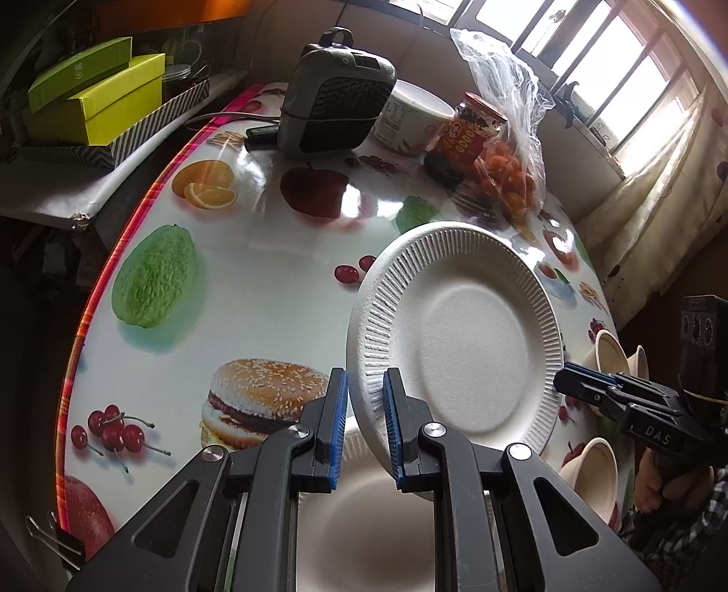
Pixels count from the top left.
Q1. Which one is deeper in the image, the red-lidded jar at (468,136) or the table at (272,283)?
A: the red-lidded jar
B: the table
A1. A

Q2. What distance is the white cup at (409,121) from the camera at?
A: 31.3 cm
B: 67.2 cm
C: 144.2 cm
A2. A

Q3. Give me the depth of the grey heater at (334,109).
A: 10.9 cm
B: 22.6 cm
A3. B

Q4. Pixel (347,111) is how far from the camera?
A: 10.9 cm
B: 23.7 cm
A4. B

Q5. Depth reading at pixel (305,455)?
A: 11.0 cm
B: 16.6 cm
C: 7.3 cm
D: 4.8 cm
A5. C

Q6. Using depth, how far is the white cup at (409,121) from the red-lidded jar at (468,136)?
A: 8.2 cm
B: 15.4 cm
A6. A

